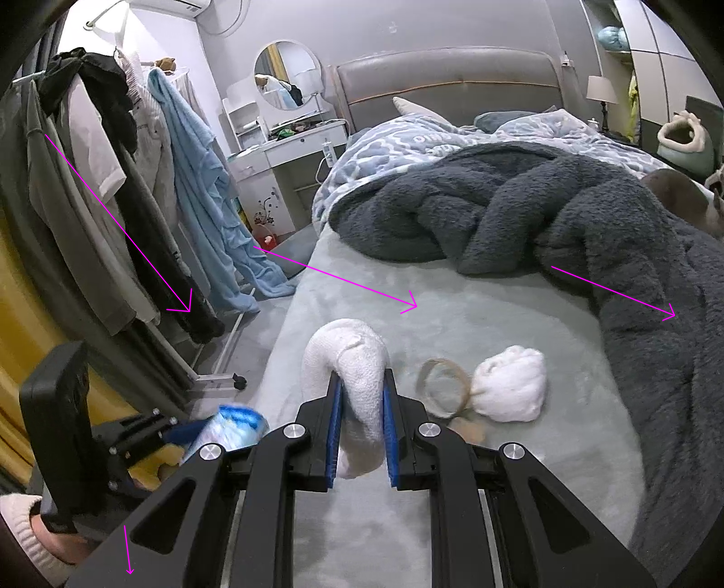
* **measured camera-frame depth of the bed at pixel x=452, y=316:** 12.5 inches
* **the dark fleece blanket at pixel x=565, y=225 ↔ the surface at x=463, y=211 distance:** 6.2 inches
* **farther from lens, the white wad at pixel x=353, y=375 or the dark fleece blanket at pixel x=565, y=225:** the dark fleece blanket
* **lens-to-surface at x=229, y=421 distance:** 6.7 inches
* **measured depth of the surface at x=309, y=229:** 64.0 inches
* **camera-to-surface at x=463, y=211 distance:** 14.1 inches
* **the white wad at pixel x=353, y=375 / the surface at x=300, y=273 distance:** 55.1 inches
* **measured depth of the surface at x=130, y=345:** 27.7 inches
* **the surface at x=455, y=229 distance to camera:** 13.9 inches
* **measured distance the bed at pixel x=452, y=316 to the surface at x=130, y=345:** 39.2 inches
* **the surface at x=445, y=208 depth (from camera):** 13.8 inches
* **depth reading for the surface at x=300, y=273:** 57.4 inches
